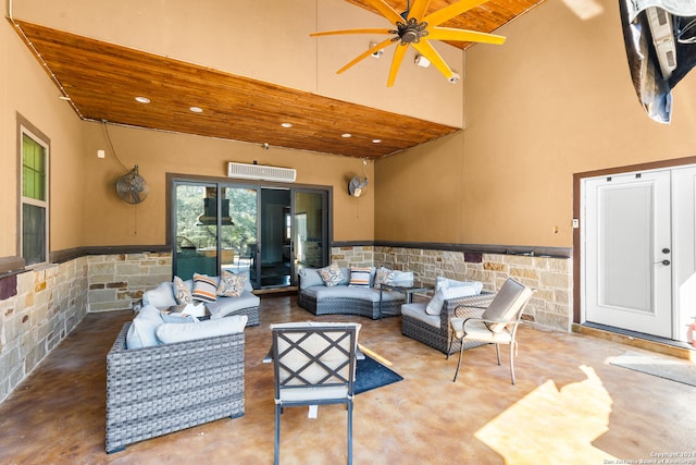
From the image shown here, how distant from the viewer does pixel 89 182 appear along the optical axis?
5258 millimetres

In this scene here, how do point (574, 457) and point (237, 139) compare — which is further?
point (237, 139)

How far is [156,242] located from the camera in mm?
5730

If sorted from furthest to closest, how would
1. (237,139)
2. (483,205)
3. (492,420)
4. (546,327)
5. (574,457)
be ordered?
1. (237,139)
2. (483,205)
3. (546,327)
4. (492,420)
5. (574,457)

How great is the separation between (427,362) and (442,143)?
13.7 ft

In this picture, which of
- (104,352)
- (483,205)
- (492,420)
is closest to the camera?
(492,420)

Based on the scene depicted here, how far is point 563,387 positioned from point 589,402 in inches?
10.0

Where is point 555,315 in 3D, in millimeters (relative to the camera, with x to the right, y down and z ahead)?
(2829, 1129, 4379)

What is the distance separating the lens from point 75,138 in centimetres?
479

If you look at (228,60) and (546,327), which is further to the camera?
(546,327)

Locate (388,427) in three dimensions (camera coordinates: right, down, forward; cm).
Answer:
(28, 135, 222)

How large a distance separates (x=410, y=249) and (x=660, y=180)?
401cm

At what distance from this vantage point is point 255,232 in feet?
21.8

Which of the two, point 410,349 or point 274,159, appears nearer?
point 410,349

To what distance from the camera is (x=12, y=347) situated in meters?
2.69

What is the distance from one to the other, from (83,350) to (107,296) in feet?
6.46

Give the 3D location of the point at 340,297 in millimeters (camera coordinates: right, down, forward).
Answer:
(-113, 1048, 5148)

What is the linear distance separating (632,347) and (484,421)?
2653 mm

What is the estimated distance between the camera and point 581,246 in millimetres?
4168

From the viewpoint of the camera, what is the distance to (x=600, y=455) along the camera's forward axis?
1946 mm

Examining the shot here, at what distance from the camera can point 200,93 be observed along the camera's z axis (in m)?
4.18

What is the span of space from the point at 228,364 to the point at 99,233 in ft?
15.1

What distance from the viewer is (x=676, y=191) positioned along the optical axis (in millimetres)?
3453
